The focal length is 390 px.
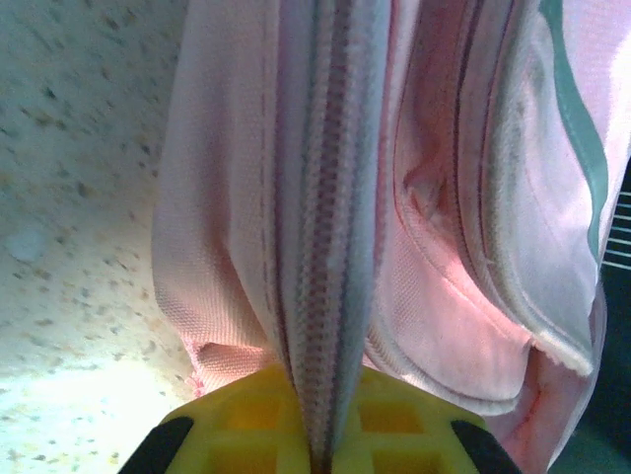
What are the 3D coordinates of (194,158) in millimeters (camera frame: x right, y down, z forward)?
(-28, -18, 88)

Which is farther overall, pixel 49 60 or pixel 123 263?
pixel 123 263

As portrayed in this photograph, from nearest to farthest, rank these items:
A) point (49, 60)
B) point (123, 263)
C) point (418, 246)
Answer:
point (49, 60)
point (123, 263)
point (418, 246)

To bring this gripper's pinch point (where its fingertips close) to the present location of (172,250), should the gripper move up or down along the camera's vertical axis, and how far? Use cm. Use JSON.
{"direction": "up", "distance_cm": 3.1}

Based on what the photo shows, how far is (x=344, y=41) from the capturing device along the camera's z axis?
0.058m

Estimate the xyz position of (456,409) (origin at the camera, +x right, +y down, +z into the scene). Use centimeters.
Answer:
(2.4, 3.0, 6.6)

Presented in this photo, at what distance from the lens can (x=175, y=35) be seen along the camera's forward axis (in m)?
0.113

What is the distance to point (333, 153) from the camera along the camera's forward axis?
0.199 feet

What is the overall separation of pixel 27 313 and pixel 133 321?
29 millimetres

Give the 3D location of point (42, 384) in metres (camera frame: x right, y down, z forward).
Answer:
(-0.079, 0.043, 0.110)

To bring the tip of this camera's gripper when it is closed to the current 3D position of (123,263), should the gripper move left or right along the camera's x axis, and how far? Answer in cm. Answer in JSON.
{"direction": "left", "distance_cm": 6.0}

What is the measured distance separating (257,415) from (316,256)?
0.105ft

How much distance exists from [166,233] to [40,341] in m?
0.052

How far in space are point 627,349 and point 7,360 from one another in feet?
2.361

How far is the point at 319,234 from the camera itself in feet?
0.202

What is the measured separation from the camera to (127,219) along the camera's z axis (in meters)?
0.116

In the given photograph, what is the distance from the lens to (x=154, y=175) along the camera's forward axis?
118 mm

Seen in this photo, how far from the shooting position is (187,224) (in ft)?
0.303

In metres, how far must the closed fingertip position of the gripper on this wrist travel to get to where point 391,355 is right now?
0.042

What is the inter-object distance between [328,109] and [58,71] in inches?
3.13

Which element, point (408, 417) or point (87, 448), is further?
point (87, 448)

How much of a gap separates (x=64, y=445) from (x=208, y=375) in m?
0.048

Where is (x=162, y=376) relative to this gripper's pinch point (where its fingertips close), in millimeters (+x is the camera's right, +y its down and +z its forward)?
(-56, 15, 42)

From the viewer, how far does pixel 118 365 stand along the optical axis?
124 mm

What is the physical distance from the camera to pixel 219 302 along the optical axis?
9.6 centimetres

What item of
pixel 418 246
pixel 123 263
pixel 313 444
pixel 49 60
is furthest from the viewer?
pixel 418 246

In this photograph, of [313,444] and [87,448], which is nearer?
[313,444]
